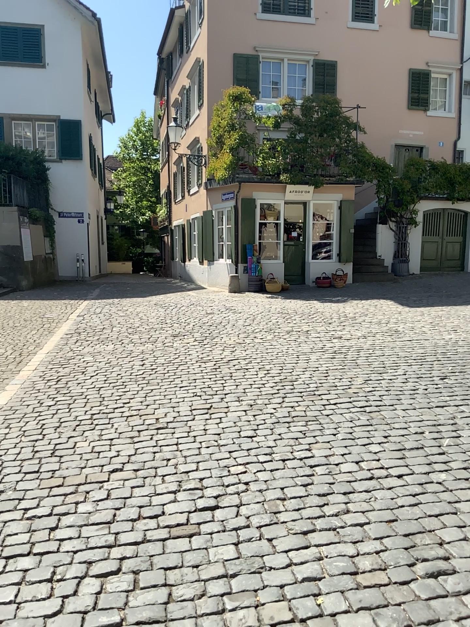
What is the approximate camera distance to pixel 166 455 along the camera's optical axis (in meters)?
3.83

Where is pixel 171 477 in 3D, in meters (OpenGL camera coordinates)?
(-0.43, -1.10, -3.46)

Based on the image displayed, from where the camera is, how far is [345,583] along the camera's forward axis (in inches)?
92.5

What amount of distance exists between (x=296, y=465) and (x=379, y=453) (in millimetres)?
616

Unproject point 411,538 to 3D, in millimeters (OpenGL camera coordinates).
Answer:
(898, -1163, -2674)

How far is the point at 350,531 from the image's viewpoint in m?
2.75

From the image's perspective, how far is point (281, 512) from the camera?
9.71ft

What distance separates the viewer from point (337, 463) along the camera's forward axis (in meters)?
3.56

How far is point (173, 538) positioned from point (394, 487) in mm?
1382

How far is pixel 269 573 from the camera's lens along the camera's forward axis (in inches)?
96.2

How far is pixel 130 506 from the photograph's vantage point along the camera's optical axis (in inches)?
122

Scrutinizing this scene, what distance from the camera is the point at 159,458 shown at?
380 cm

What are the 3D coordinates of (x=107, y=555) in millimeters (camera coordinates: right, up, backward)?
(-642, -1223, -2615)

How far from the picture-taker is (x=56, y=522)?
294 cm
